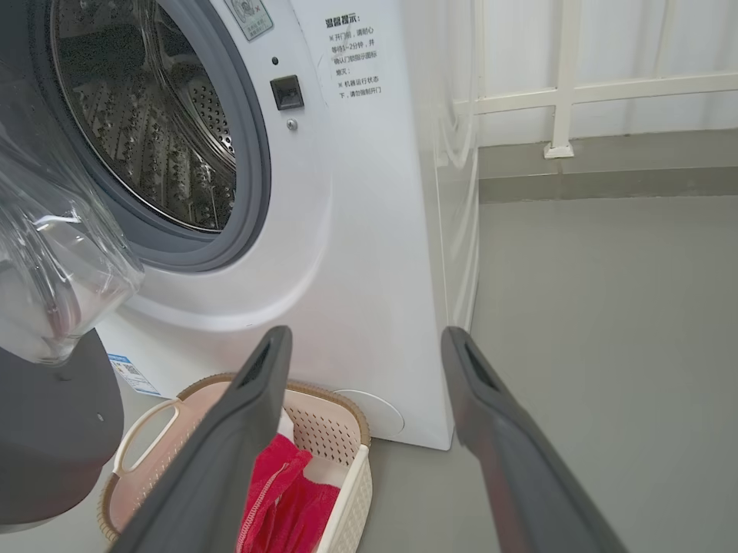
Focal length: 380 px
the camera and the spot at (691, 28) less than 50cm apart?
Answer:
Nope.
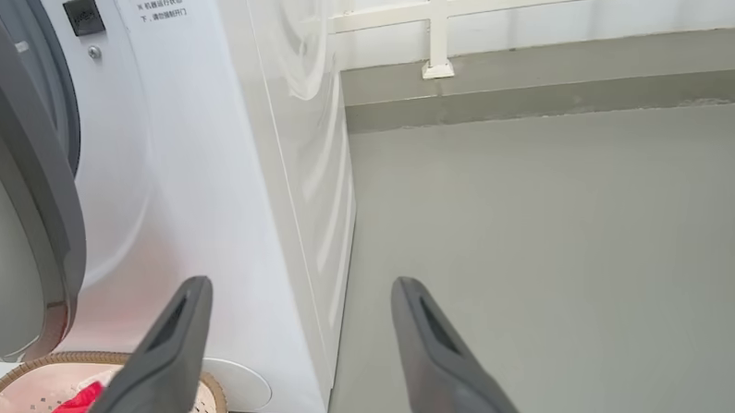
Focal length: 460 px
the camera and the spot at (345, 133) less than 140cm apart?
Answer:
Yep.
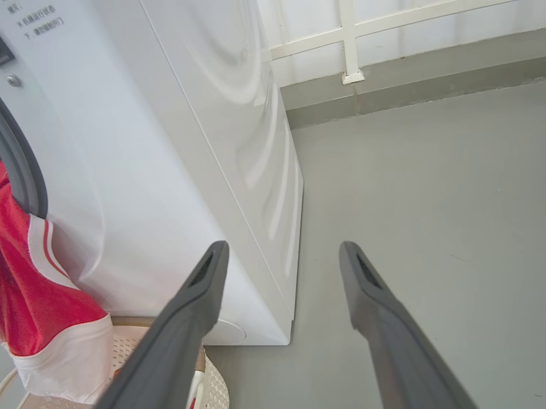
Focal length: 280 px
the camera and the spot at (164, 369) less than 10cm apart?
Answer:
Yep.
